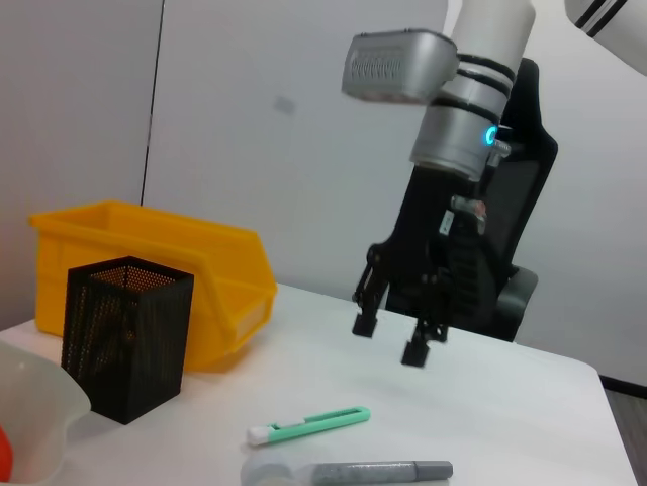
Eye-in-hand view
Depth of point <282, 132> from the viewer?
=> 0.885 m
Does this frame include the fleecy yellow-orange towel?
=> no
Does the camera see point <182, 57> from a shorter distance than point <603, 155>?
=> yes
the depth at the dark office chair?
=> 1.647 m
